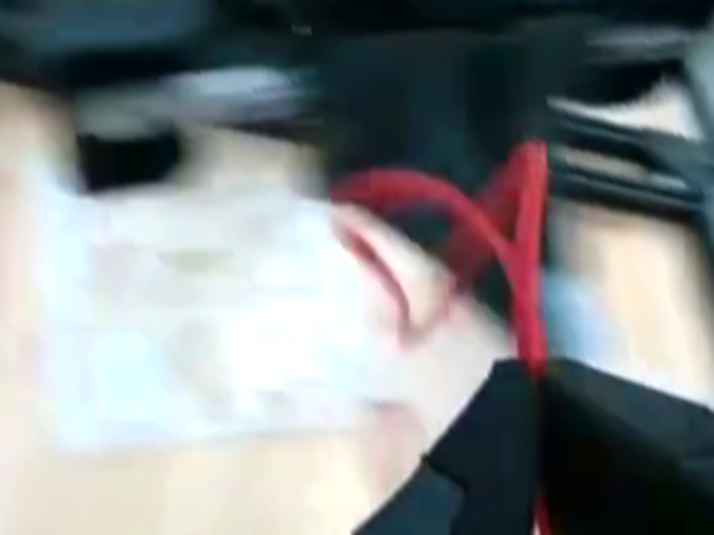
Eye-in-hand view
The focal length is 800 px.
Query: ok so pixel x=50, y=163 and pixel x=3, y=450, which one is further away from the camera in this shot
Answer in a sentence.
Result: Comparing pixel x=50, y=163 with pixel x=3, y=450, the object at greater depth is pixel x=50, y=163.
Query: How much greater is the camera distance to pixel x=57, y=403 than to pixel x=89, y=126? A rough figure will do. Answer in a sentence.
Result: The camera's distance to pixel x=57, y=403 is greater than its distance to pixel x=89, y=126 by 21 cm.
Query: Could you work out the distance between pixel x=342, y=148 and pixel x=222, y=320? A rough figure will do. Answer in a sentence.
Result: The estimated distance from pixel x=222, y=320 to pixel x=342, y=148 is 26 cm.
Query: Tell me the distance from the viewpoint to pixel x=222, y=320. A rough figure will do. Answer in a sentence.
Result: Measured from the camera, pixel x=222, y=320 is 43 cm away.
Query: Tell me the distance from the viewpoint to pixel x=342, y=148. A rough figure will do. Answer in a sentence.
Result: Looking through the camera, pixel x=342, y=148 is about 19 cm away.
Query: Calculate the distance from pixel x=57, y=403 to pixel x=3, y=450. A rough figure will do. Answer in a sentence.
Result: The distance from pixel x=57, y=403 to pixel x=3, y=450 is 3 cm.
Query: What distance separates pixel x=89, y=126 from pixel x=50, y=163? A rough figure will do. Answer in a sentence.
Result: Pixel x=89, y=126 and pixel x=50, y=163 sit about 30 cm from each other.
